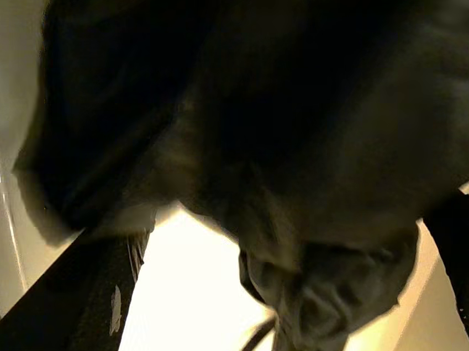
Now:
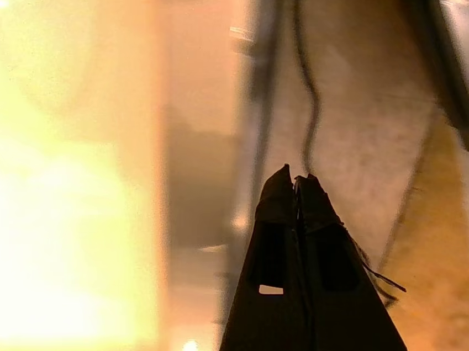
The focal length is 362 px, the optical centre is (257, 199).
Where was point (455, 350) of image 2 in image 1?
out of view
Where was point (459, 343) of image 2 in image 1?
out of view
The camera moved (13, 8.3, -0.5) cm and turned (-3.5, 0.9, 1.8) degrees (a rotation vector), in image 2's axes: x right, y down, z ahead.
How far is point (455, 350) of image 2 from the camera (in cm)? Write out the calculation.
Same point in image 1: out of view, so can't triangulate
Depth by eye: about 74.8 cm
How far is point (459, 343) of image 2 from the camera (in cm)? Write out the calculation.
Same point in image 1: out of view, so can't triangulate
Depth by eye: about 73.7 cm
